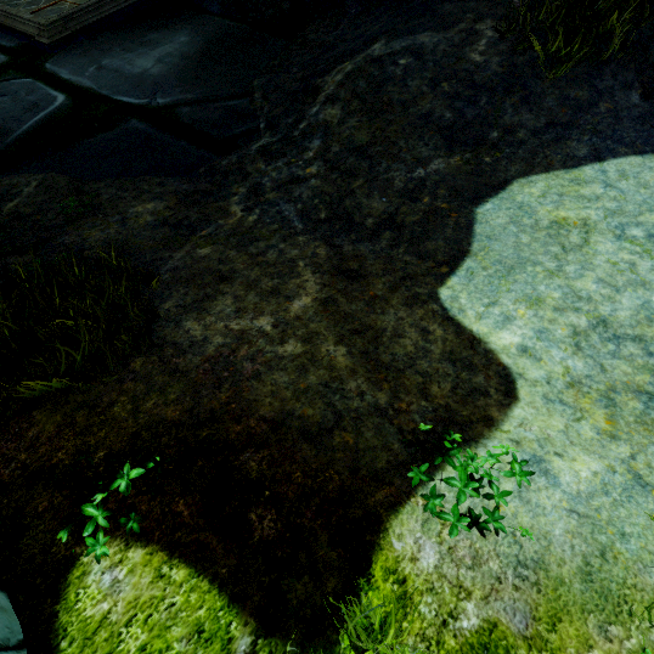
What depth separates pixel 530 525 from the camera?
191cm

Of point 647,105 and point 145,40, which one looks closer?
point 647,105

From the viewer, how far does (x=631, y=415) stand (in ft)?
7.88

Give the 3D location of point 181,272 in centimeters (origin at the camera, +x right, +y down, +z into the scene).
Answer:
(-130, -47, 339)

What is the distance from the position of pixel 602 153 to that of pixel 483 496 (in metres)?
3.54

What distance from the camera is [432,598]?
5.43ft

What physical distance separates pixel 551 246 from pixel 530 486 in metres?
2.04

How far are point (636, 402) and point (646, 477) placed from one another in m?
0.52

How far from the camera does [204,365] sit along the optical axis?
263 centimetres

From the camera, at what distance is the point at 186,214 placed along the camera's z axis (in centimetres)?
404

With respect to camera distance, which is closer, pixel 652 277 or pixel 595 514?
pixel 595 514

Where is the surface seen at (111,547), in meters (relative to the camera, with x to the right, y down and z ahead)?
(-1.02, 1.05, 1.73)

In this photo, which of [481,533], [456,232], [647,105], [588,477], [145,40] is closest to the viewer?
[481,533]

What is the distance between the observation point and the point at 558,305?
290cm

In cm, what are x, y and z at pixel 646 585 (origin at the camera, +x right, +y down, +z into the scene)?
(138, 113, 174)

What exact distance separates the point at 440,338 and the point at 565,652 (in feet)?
5.61

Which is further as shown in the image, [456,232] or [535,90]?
[535,90]

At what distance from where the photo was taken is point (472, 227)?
3.51m

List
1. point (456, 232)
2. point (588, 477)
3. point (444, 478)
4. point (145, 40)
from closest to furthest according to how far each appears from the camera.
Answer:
point (444, 478) → point (588, 477) → point (456, 232) → point (145, 40)

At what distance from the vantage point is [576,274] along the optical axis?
307cm

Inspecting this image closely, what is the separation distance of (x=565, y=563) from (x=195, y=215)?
13.1 feet

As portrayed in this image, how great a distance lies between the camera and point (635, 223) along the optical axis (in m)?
3.33

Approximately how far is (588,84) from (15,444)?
574 centimetres
